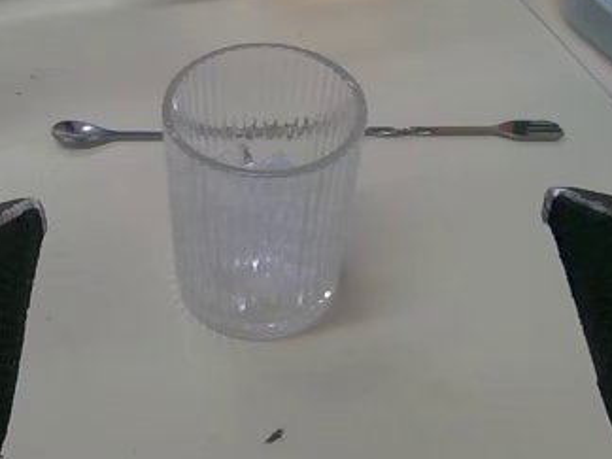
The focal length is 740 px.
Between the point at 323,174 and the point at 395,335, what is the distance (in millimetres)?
95

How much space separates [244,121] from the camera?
0.920ft

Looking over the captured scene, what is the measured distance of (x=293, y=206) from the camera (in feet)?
0.783

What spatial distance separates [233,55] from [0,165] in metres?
0.142

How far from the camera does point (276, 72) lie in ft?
0.894

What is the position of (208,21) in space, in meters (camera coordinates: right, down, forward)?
(-0.057, -0.121, 0.423)

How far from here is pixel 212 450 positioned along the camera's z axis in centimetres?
26.3

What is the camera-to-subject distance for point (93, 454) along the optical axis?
25.6 cm

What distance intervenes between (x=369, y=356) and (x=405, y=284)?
38mm

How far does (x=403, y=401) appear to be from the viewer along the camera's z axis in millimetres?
284

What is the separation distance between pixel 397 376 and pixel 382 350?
0.012 meters

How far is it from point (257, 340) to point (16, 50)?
222 millimetres

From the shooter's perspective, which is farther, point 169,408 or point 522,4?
point 522,4

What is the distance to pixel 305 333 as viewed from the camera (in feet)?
0.979

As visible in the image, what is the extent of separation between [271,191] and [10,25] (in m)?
0.256

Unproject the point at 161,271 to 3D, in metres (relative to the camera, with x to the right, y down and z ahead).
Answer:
(-0.061, 0.017, 0.310)

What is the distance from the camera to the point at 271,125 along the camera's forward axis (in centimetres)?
28.4

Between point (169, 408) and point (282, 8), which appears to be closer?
point (169, 408)

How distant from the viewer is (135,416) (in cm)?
26.8

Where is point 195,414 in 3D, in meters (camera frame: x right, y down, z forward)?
(-0.040, 0.067, 0.272)

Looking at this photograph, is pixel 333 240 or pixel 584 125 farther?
pixel 584 125
